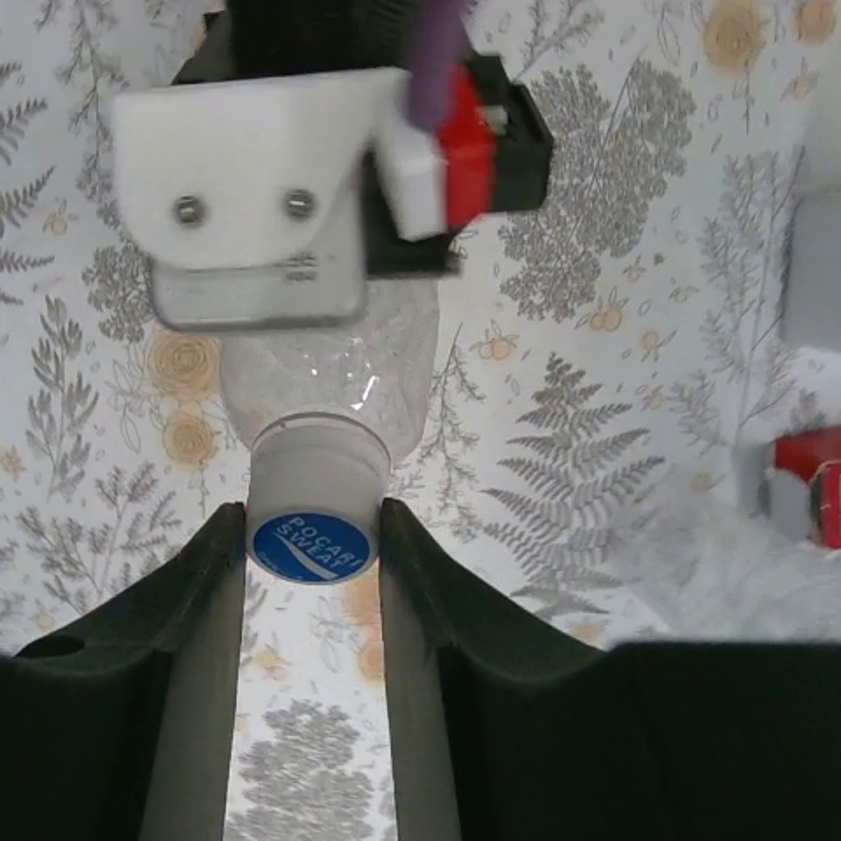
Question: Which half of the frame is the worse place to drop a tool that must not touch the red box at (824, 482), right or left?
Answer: Right.

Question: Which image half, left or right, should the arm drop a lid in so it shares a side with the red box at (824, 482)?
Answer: Right.

